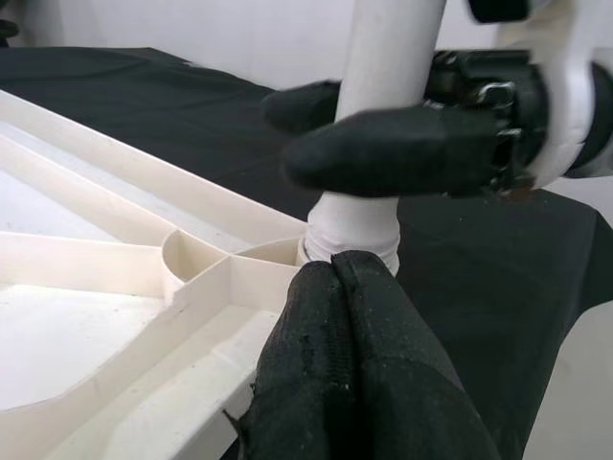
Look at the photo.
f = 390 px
Operator: Give me the range from the camera to the spot at pixel 347,347. Measure in m. No need to be exact. Answer in JSON.
Robot: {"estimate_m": 0.06}
Operator: How far into the scene is the spot at pixel 480,115, counting from the camera, in m? No need to be exact. Answer in JSON.
Robot: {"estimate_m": 0.13}
Operator: Estimate how far from the lens the spot at pixel 30,178 is. Measure in m. No need to be exact. Answer in JSON.
Robot: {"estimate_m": 0.26}
Operator: Let me know the depth of the spot at pixel 508,193. Measure in m. No need to be exact. Answer in JSON.
Robot: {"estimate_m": 0.14}
Operator: Measure the spot at pixel 96,235 to the spot at pixel 373,340, straight line. Measure in m. No need to be exact. Answer in JSON.
Robot: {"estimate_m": 0.23}
